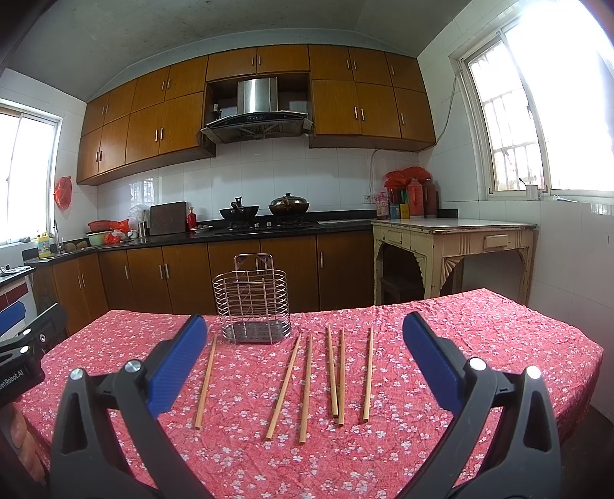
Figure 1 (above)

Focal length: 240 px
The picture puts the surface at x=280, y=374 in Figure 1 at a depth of 0.33 meters.
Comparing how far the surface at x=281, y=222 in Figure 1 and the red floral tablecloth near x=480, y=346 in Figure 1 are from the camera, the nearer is the red floral tablecloth near x=480, y=346 in Figure 1.
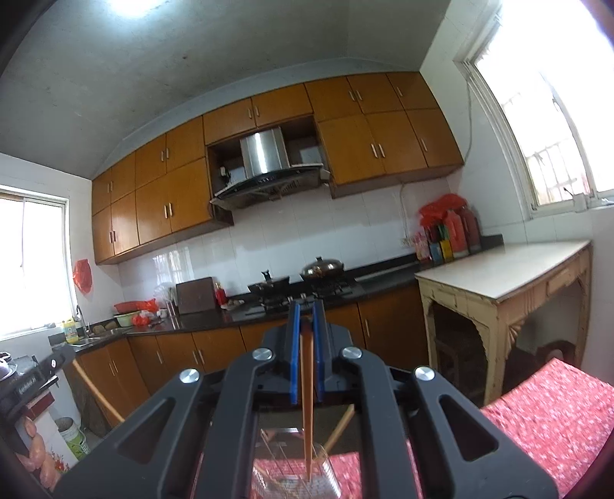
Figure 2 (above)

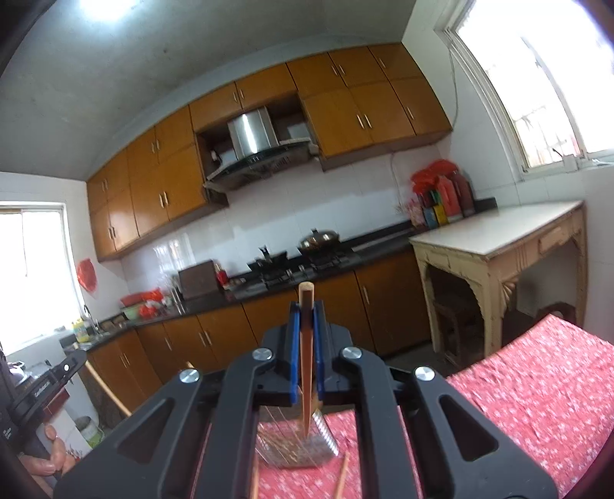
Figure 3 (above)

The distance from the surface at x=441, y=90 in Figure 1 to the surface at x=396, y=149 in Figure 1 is 0.75 meters.
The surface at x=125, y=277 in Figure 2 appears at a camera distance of 2.04 meters.
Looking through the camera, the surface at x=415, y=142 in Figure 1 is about 1.71 meters away.
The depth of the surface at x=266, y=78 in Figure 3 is 1.47 meters.
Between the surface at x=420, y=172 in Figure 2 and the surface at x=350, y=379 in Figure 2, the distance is 1.82 meters.
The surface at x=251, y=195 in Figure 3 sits 1.91 meters from the camera.
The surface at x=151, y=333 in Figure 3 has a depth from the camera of 1.52 meters.
